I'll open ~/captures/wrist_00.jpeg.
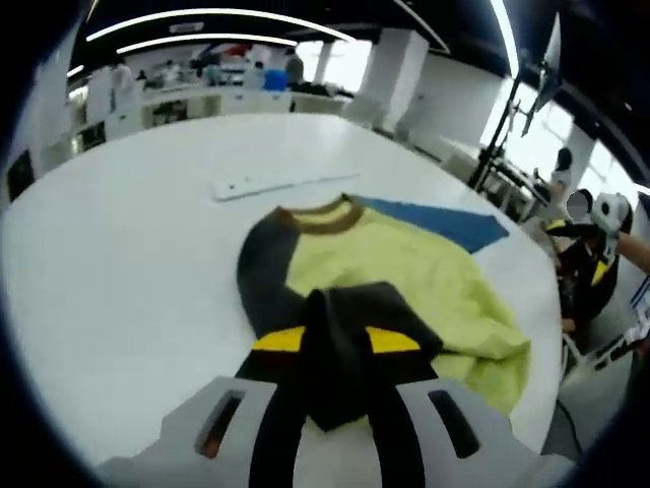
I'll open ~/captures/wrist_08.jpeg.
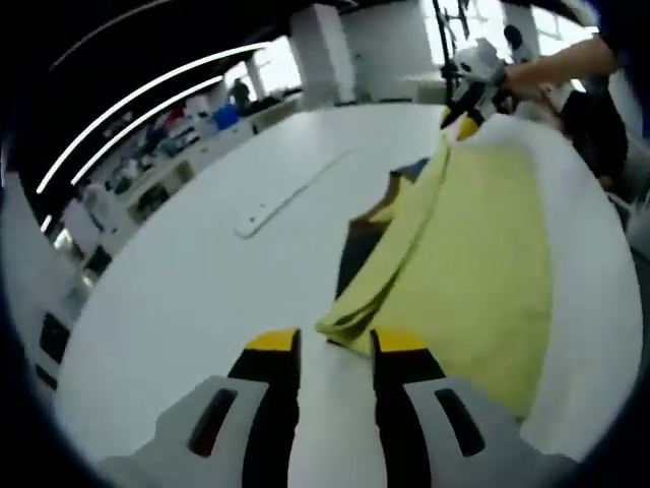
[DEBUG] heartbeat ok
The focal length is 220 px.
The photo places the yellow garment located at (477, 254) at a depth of one hundred seventy-one millimetres.
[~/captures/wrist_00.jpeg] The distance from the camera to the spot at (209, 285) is one hundred seventy-eight millimetres.
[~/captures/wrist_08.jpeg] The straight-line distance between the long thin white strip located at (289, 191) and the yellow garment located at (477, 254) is two hundred ninety-four millimetres.
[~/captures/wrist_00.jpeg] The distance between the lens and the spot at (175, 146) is three hundred ninety-one millimetres.
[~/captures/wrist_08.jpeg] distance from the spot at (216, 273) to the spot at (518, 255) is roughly three hundred fifty-six millimetres
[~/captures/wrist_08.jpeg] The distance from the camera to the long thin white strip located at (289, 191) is three hundred fifty-four millimetres.
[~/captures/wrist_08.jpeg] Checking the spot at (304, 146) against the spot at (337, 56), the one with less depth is the spot at (304, 146).
